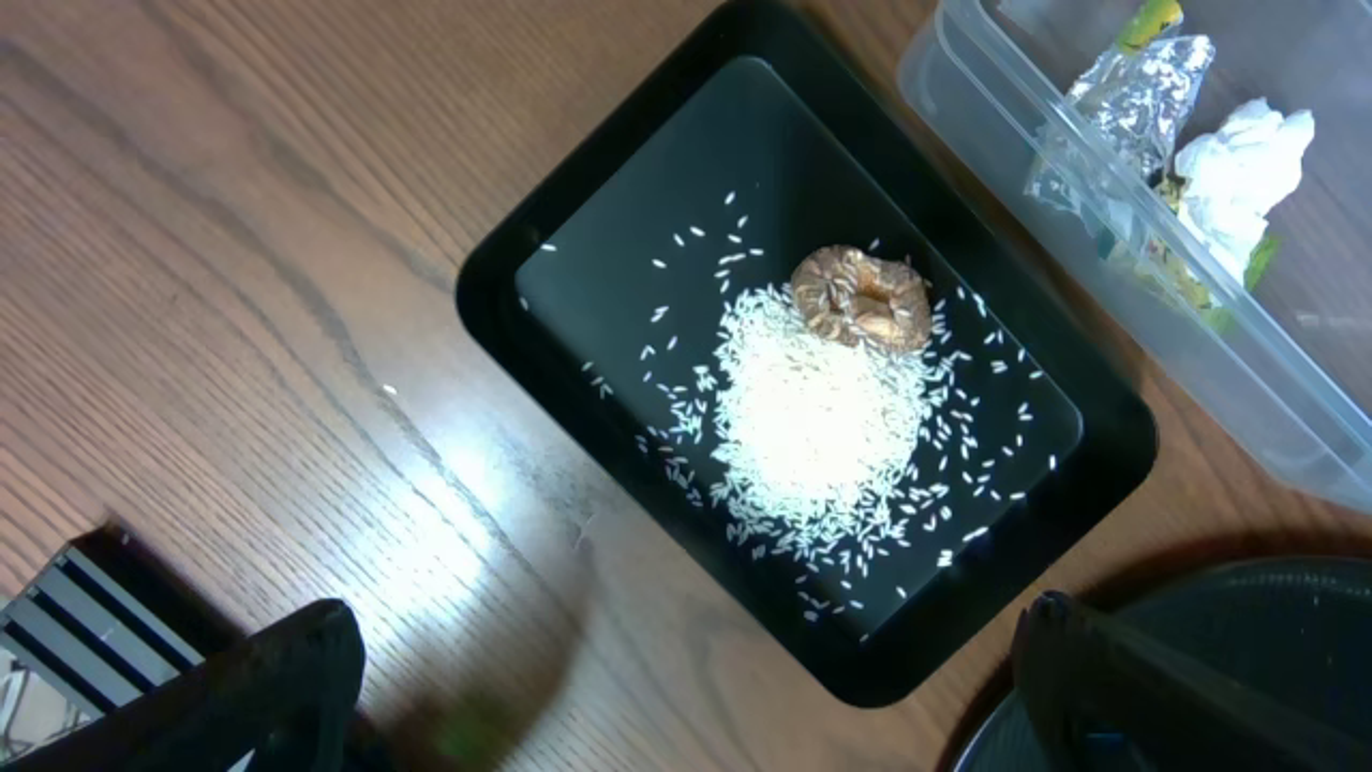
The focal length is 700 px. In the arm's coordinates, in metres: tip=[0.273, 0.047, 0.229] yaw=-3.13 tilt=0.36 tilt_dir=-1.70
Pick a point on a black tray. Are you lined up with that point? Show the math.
Black tray: pixel (755, 136)
Going straight down, the gripper lands at: (663, 409)
Gap right in the picture ~ 0.041 m
Gap up in the picture ~ 0.127 m
Picture right, in the arm's axes = (cos(yaw), sin(yaw)) = (cos(-3.13), sin(-3.13)) = (-1.000, -0.012)
Picture up, in the arm's axes = (-sin(yaw), cos(yaw)) = (0.012, -1.000)
Move = gap right * picture right + gap up * picture up = 0.041 * (-1.000, -0.012) + 0.127 * (0.012, -1.000) = (-0.039, -0.127) m
New position = tip + move = (0.273, 0.047) + (-0.039, -0.127) = (0.234, -0.080) m
Distance to move = sqrt((-0.039)**2 + (-0.127)**2) = 0.133 m
Lined up (within 0.02 m)? 0.133 >= 0.02, so no
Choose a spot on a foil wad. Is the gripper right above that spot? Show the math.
Foil wad: pixel (1130, 95)
Going straight down, the gripper lands at: (663, 409)
Gap right in the picture ~ 0.199 m
Gap up in the picture ~ 0.141 m
Picture right, in the arm's axes = (cos(yaw), sin(yaw)) = (cos(-3.13), sin(-3.13)) = (-1.000, -0.012)
Picture up, in the arm's axes = (-sin(yaw), cos(yaw)) = (0.012, -1.000)
Move = gap right * picture right + gap up * picture up = 0.199 * (-1.000, -0.012) + 0.141 * (0.012, -1.000) = (-0.197, -0.143) m
New position = tip + move = (0.273, 0.047) + (-0.197, -0.143) = (0.076, -0.096) m
Distance to move = sqrt((-0.197)**2 + (-0.143)**2) = 0.243 m
Lined up (within 0.02 m)? 0.243 >= 0.02, so no
